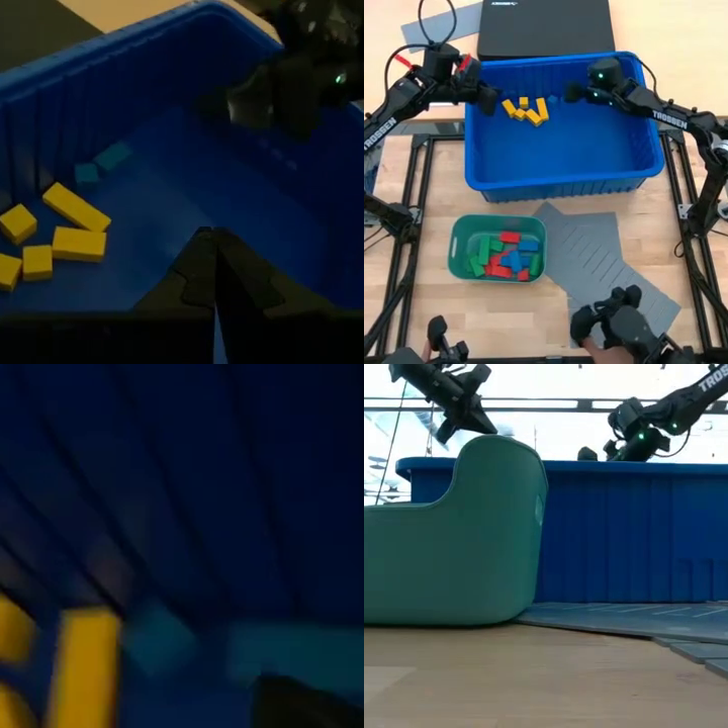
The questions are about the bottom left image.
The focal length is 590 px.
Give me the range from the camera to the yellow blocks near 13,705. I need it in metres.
~0.302 metres.
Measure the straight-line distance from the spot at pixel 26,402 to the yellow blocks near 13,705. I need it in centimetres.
~17.5 centimetres.
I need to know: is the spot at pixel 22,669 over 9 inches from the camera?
Yes.
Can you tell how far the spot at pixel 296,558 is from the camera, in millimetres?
~248 millimetres.
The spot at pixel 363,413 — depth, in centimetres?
~18.2 centimetres.
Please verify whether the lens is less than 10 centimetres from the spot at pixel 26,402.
No.
